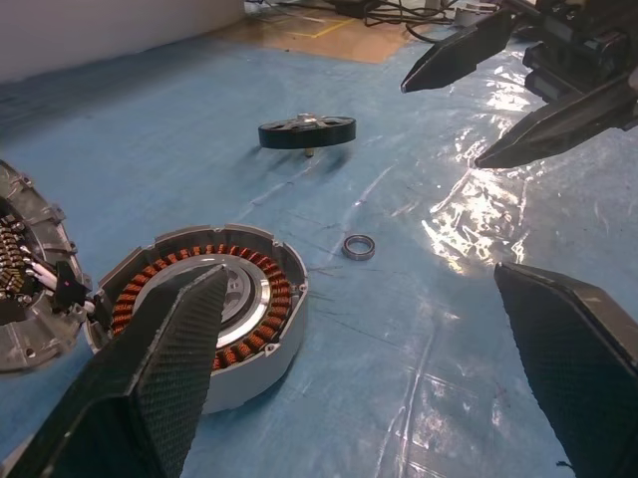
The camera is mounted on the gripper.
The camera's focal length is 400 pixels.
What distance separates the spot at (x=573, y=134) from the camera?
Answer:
6.9 inches
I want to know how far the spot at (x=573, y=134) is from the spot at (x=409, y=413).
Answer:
5.6 inches
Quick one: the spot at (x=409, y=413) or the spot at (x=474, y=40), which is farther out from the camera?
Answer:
the spot at (x=474, y=40)
